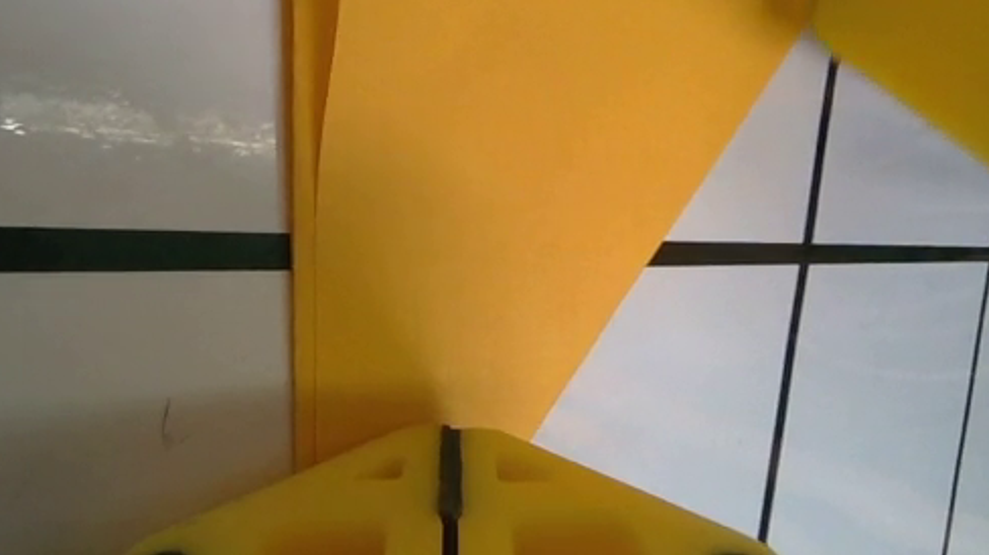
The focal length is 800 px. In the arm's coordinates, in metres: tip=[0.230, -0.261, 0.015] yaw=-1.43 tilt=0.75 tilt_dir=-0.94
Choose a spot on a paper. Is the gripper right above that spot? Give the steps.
Paper: pixel (505, 150)
Spot straight below the gripper: (418, 446)
Gap right in the picture ≈ 0.013 m
Gap up in the picture ≈ 0.036 m
Picture right, in the arm's axes = (cos(yaw), sin(yaw)) = (cos(-1.43), sin(-1.43)) = (0.140, -0.990)
Picture up, in the arm's axes = (-sin(yaw), cos(yaw)) = (0.990, 0.140)
Move = gap right × picture right + gap up × picture up = 0.013 × (0.140, -0.990) + 0.036 × (0.990, 0.140) = (0.037, -0.008) m
Goal = tip + move = (0.230, -0.261) + (0.037, -0.008) = (0.267, -0.269) m
Length of the move = √(0.037² + (-0.008)²) = 0.038 m
Lined up (within 0.02 m)? 0.038 ≥ 0.02, so no
